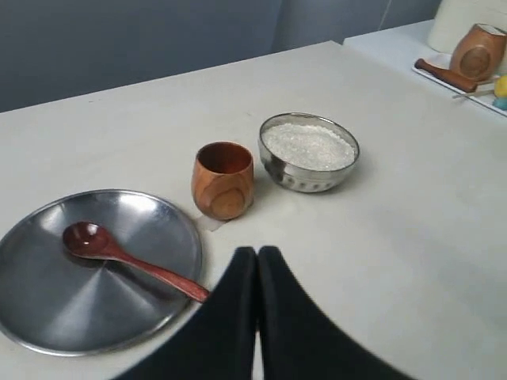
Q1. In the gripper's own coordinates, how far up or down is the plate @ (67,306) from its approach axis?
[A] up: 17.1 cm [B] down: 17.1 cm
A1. B

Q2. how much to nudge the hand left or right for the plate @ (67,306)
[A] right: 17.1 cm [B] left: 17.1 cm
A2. B

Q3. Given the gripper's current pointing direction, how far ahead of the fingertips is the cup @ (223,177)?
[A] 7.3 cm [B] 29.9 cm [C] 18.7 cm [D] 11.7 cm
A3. B

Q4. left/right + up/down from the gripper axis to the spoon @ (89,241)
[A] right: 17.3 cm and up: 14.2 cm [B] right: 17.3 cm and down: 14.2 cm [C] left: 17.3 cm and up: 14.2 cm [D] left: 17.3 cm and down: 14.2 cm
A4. D

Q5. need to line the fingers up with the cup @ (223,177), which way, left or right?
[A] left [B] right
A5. A

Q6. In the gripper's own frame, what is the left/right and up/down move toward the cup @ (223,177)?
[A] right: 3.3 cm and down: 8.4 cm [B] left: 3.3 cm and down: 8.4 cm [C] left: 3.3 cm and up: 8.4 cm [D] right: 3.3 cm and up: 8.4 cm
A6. B

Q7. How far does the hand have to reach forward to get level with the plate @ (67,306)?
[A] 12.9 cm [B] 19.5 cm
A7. B

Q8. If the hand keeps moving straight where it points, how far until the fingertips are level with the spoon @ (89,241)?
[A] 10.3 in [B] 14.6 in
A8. A

